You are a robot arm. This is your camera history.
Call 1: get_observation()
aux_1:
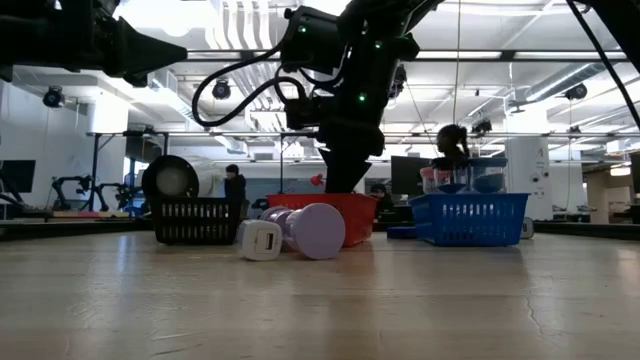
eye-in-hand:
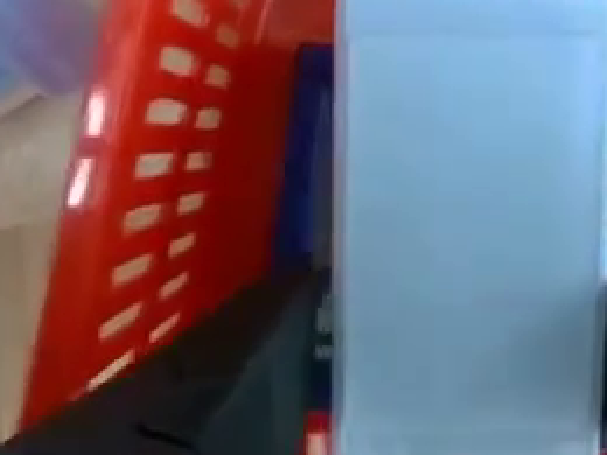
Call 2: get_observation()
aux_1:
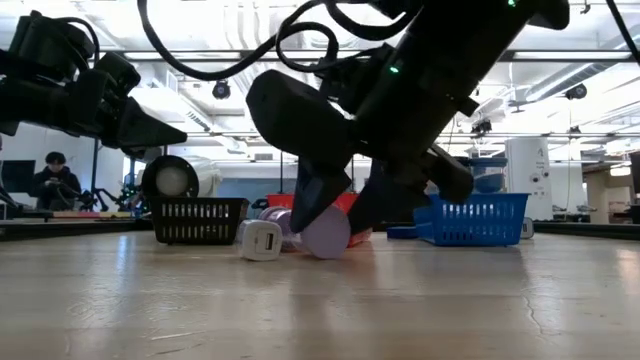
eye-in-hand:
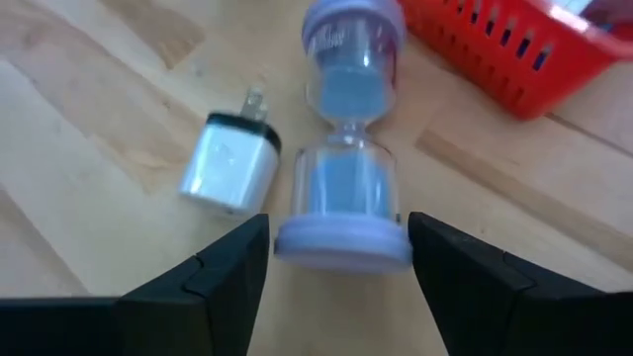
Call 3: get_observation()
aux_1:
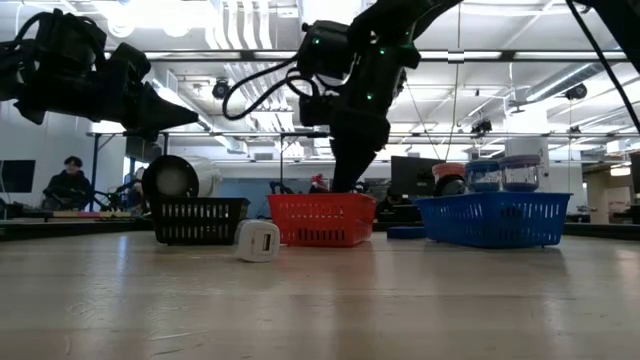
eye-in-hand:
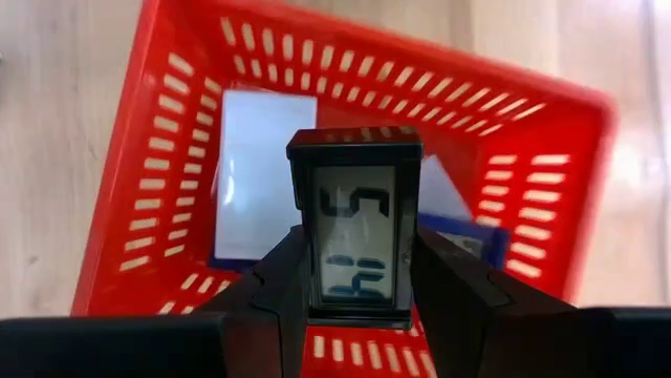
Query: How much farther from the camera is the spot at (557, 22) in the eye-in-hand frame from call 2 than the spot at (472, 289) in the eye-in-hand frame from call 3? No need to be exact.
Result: 24 mm
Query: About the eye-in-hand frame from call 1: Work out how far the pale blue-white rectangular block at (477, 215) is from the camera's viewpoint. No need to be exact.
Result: approximately 93 mm
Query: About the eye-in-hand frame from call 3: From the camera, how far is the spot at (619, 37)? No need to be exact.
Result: approximately 172 mm
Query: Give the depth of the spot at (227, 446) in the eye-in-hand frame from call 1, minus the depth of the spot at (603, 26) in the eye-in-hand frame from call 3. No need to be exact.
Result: -100 mm
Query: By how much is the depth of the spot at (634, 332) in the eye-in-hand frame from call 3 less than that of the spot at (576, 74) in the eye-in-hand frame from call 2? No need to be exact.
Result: 60 mm
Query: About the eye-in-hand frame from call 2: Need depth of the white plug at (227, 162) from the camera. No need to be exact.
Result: approximately 115 mm
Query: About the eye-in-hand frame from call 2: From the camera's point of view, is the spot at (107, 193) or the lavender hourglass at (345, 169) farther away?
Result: the spot at (107, 193)
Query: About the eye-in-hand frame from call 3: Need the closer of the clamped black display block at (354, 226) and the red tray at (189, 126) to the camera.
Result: the clamped black display block
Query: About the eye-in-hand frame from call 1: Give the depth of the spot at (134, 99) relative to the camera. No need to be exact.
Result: approximately 87 mm
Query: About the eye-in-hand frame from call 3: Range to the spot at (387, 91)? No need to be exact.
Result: approximately 136 mm
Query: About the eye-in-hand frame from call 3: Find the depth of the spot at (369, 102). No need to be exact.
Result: approximately 147 mm
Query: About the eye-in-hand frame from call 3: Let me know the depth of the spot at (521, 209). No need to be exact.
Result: approximately 137 mm
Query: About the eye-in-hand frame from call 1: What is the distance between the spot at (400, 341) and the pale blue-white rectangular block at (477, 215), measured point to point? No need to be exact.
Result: approximately 19 mm
